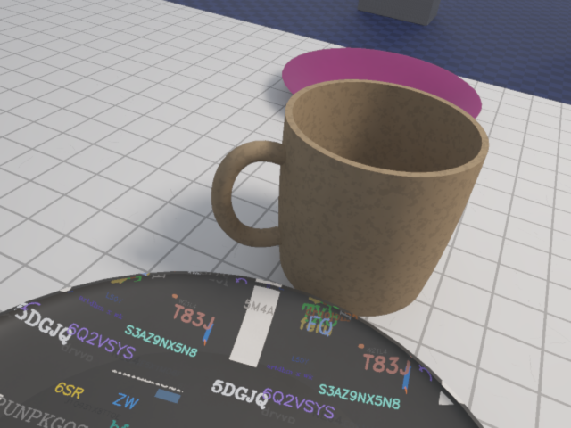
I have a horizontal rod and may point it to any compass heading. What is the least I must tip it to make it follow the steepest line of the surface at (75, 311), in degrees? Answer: roughly 25 deg
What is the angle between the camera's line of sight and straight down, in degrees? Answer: roughly 53 deg
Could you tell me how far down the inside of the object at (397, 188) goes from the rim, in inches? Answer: roughly 3.3 in
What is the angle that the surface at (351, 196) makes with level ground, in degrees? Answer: roughly 89 deg
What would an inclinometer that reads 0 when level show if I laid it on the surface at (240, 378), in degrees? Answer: roughly 0 deg
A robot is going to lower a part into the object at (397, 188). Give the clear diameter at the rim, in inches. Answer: roughly 3.5 in
